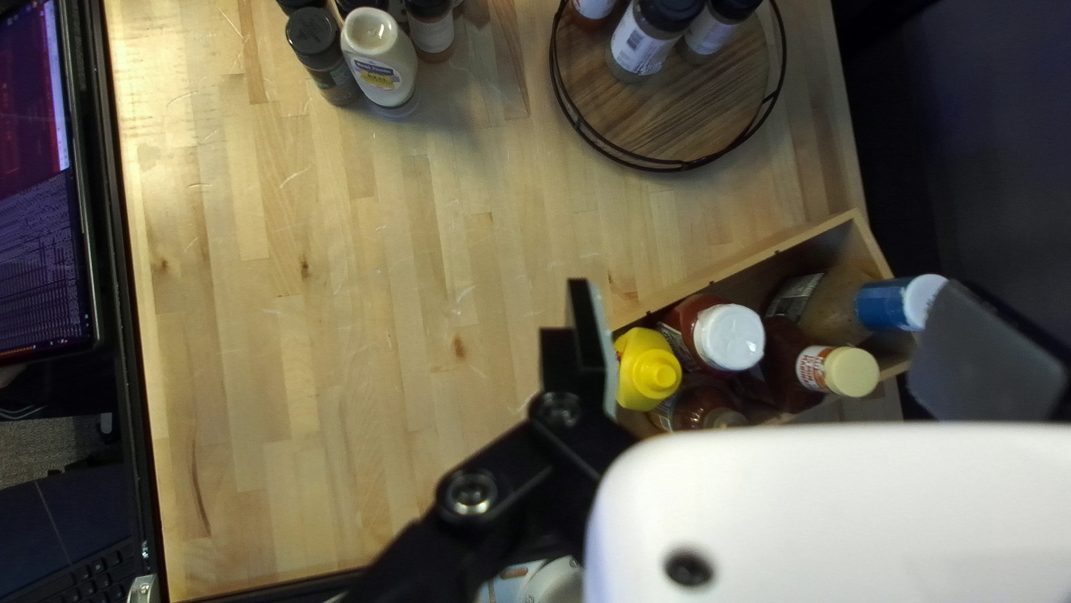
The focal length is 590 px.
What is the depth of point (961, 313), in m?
0.14
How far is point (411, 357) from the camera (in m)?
0.59
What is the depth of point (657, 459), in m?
0.09
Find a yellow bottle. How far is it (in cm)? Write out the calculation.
Pixel: (649, 371)
Endpoints: (646, 328), (650, 409)
Apparent size = √((650 - 646)² + (409 - 328)²) = 81 px
Actual size ≈ 6.8 cm
Depth = focal length · actual size / apparent size = 590 · 6.8 / 81 = 49.5 cm
